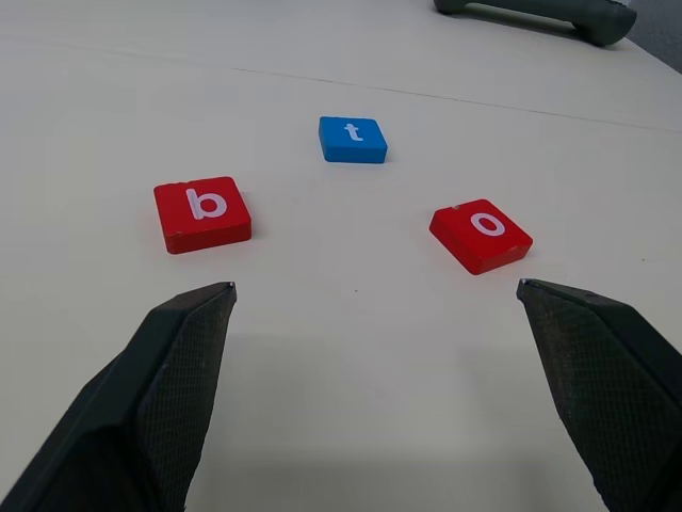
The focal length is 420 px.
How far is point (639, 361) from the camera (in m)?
0.064
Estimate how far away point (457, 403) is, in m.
0.125
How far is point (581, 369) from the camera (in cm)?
7.8
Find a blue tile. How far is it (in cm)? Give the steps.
Pixel: (354, 141)
Opposite edges: (320, 138), (386, 142)
Size in the image = sqrt((386 - 320)^2 + (142 - 138)^2) = 66 px
Real size ≈ 3.5 cm
Distance from the camera = focal length * real size / size in the image = 420 * 3.5 / 66 = 22.3 cm
